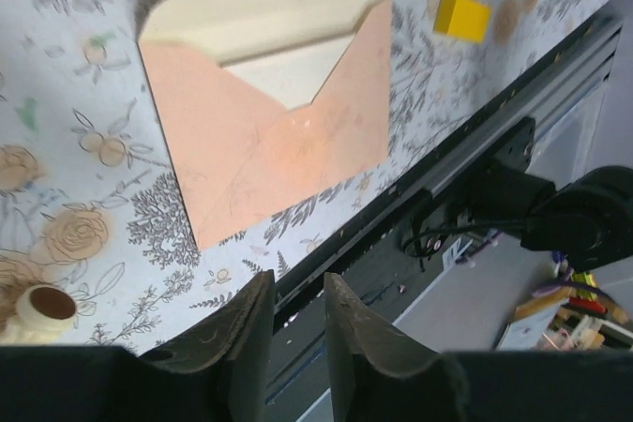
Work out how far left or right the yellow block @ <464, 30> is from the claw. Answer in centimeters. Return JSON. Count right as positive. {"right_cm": 12.0}
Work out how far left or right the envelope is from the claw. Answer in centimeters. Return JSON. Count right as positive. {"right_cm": -2.0}
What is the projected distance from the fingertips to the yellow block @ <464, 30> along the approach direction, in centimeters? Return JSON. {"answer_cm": 21.7}
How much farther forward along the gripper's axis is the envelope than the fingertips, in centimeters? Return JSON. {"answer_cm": 10.3}
